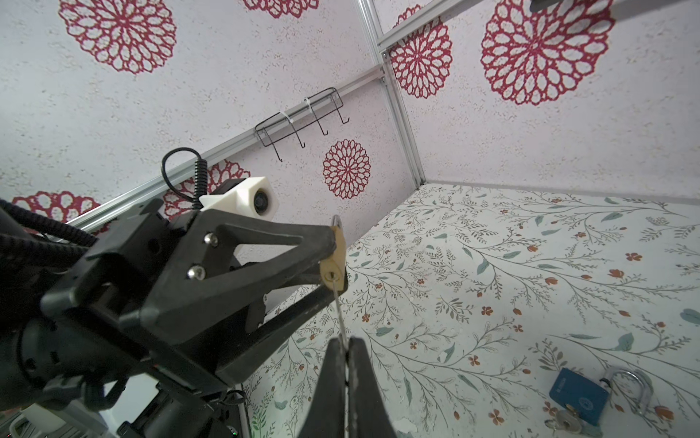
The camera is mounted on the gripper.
By my estimate, the surface at x=189, y=367 is 114 mm from the camera.
Checking the surface at x=295, y=191 against the surface at x=178, y=306, the farther from the camera turns out to be the surface at x=295, y=191.
Checking the surface at x=241, y=363 against the surface at x=573, y=350, the farther from the camera turns out to be the surface at x=573, y=350.
From the lens, the surface at x=409, y=174 is about 895 mm away.
The range from the camera to the surface at x=462, y=76 is 605 mm.
